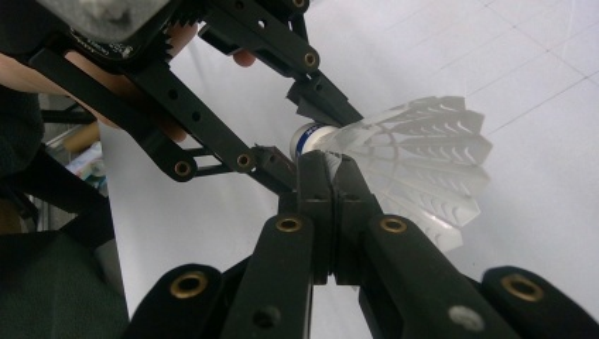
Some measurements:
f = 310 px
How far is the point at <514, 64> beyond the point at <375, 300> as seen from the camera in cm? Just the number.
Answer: 14.4
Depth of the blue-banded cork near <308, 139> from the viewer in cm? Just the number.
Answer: 12.5
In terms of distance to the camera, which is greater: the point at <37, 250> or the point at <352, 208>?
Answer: point at <37, 250>
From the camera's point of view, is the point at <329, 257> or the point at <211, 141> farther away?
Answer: point at <211, 141>
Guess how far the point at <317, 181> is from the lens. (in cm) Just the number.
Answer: 8.9
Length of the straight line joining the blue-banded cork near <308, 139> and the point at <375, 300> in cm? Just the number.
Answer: 7.2
